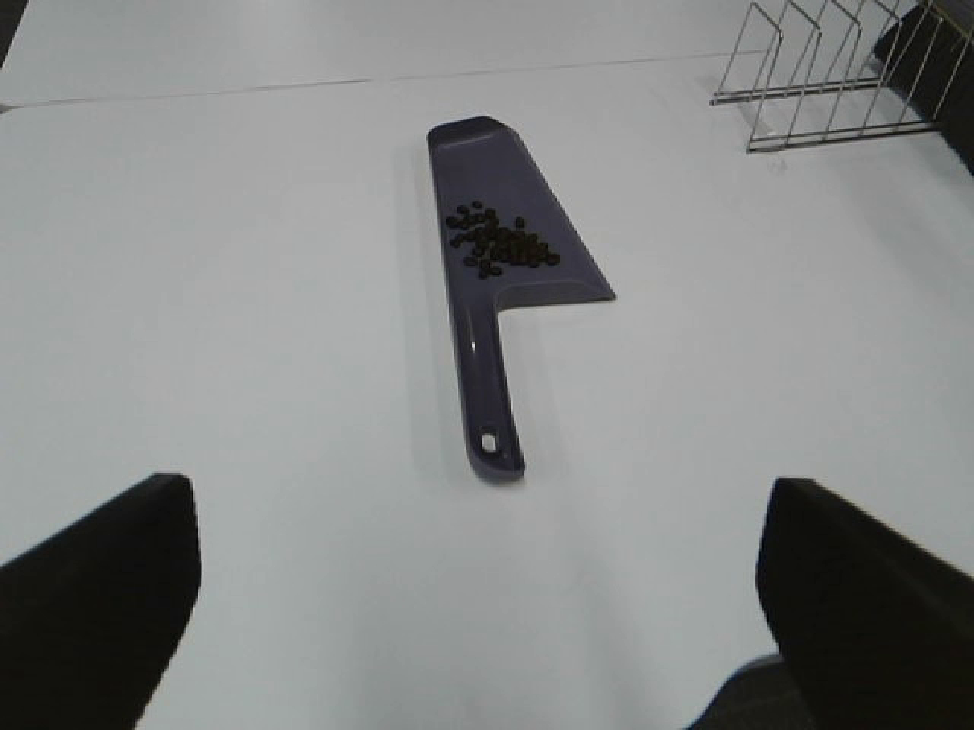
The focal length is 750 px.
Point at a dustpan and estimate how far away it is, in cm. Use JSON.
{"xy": [489, 396], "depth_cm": 44.2}
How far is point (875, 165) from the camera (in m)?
0.623
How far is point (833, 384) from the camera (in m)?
0.464
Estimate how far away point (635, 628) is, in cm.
35.8
